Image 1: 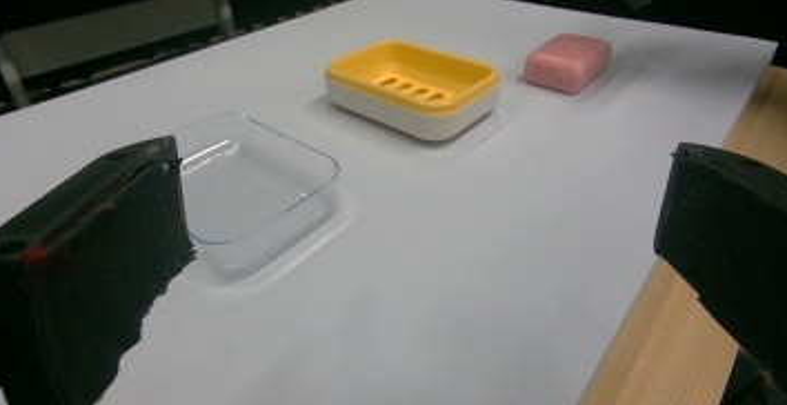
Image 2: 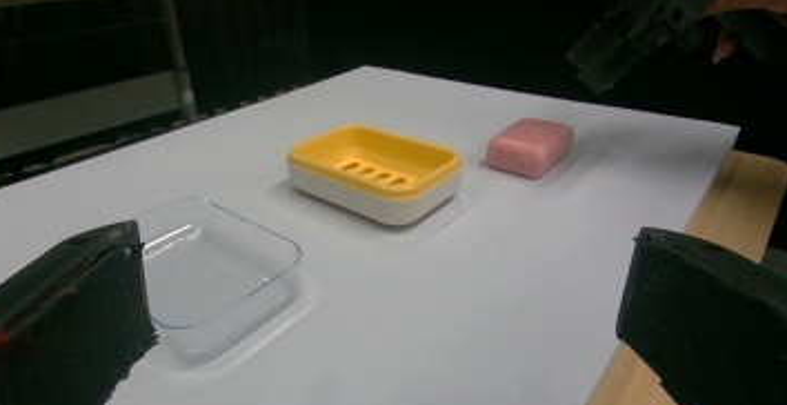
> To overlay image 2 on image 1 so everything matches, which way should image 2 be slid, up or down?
up
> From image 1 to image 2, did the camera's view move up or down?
up
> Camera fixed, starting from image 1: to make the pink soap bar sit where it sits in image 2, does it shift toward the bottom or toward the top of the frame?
toward the bottom
